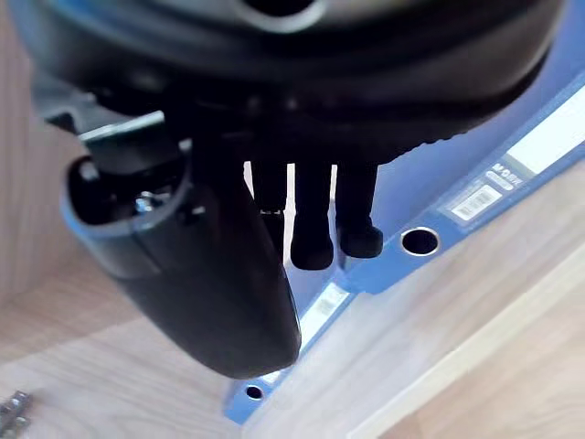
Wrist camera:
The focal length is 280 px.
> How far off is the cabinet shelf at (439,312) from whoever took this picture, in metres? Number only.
0.164
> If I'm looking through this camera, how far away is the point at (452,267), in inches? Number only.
6.7
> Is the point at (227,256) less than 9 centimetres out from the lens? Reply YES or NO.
YES.
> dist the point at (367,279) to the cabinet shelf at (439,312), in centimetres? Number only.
6.9
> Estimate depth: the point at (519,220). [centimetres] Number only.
14.5
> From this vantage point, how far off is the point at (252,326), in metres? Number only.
0.077
